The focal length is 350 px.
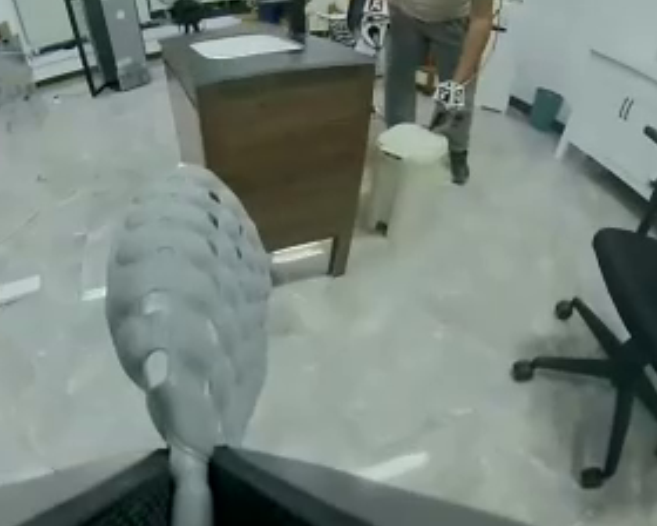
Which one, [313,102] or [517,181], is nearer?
[313,102]

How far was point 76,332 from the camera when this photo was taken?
39.00 inches

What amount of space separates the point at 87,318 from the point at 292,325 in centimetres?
73.0

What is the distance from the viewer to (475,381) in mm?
1113

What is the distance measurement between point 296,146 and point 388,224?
27.61 inches

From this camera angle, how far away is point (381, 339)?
118.4 cm

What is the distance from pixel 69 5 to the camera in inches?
89.37

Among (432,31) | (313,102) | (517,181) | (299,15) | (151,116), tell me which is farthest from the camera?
(151,116)

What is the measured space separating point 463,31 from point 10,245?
2.346 m

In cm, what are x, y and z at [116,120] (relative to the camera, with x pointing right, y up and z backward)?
(-161.3, 118.9, -238.2)

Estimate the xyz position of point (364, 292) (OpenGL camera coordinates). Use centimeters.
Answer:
(13.1, -10.4, -132.1)

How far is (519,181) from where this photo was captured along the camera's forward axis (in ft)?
6.885

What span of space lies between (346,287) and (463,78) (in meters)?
0.918

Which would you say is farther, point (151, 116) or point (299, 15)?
point (151, 116)

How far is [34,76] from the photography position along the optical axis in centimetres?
327.1

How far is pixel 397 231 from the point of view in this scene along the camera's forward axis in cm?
153.0

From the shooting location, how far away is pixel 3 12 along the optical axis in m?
2.683
